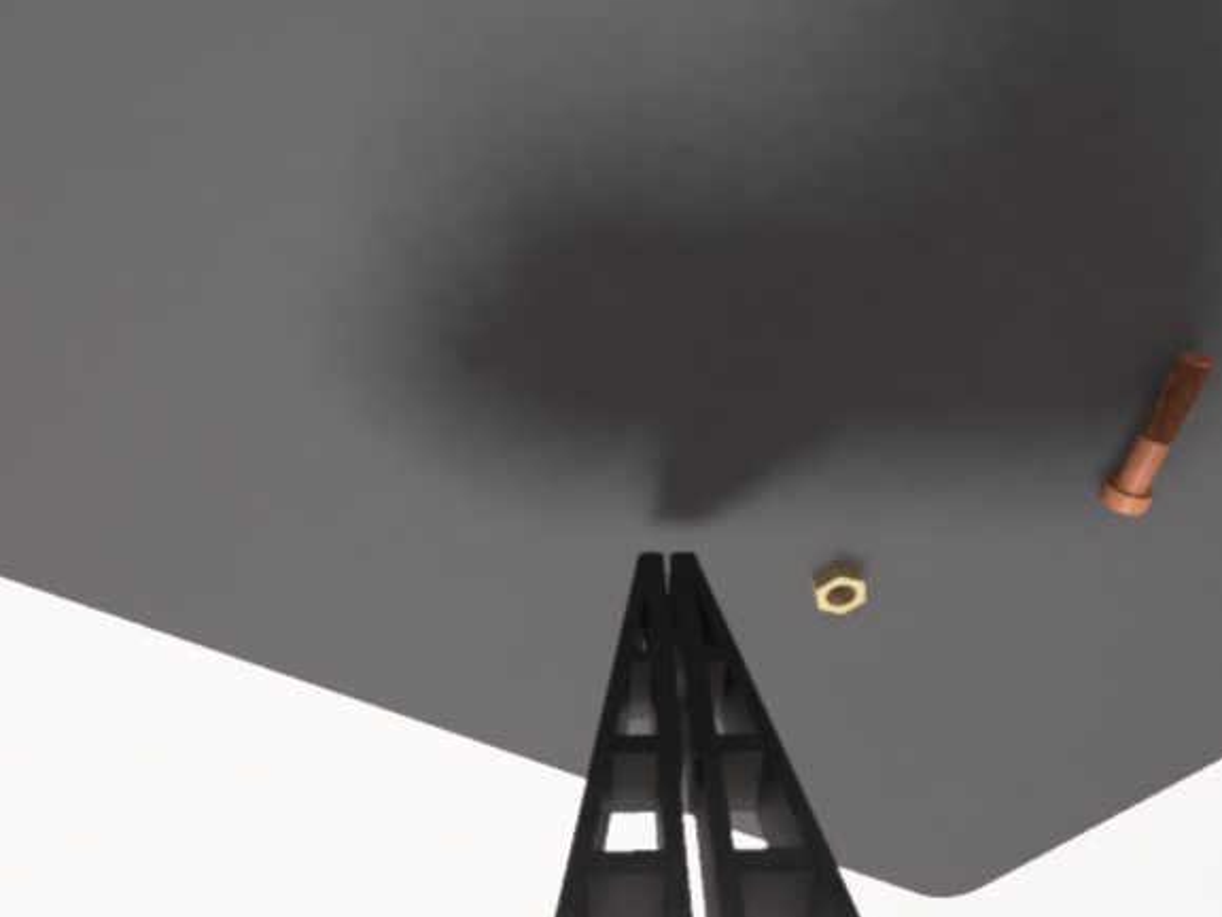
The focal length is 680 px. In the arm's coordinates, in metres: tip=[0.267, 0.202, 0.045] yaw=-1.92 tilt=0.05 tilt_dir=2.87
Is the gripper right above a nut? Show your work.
Nut: pixel (839, 595)
Spot straight below the gripper: (659, 517)
Gap right in the image ≈ 0.039 m
Gap up in the image ≈ -0.020 m
Image right, in the arm's axes = (cos(yaw), sin(yaw)) = (cos(-1.92), sin(-1.92)) = (-0.342, -0.940)
Image up, in the arm's axes = (-sin(yaw), cos(yaw)) = (0.940, -0.342)
Move = gap right × image right + gap up × image up = 0.039 × (-0.342, -0.940) + (-0.020) × (0.940, -0.342) = (-0.032, -0.030) m
New position = tip + move = (0.267, 0.202) + (-0.032, -0.030) = (0.235, 0.172) m
Length of the move = √((-0.032)² + (-0.030)²) = 0.044 m
Lined up (within 0.02 m)? 0.044 ≥ 0.02, so no
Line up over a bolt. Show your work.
Bolt: pixel (1157, 436)
Spot straight below the gripper: (659, 517)
Gap right in the image ≈ 0.088 m
Gap up in the image ≈ 0.024 m
Image right, in the arm's axes = (cos(yaw), sin(yaw)) = (cos(-1.92), sin(-1.92)) = (-0.342, -0.940)
Image up, in the arm's axes = (-sin(yaw), cos(yaw)) = (0.940, -0.342)
Move = gap right × image right + gap up × image up = 0.088 × (-0.342, -0.940) + 0.024 × (0.940, -0.342) = (-0.008, -0.091) m
New position = tip + move = (0.267, 0.202) + (-0.008, -0.091) = (0.259, 0.111) m
Length of the move = √((-0.008)² + (-0.091)²) = 0.091 m
Lined up before moving (within 0.02 m)? 0.091 ≥ 0.02, so no
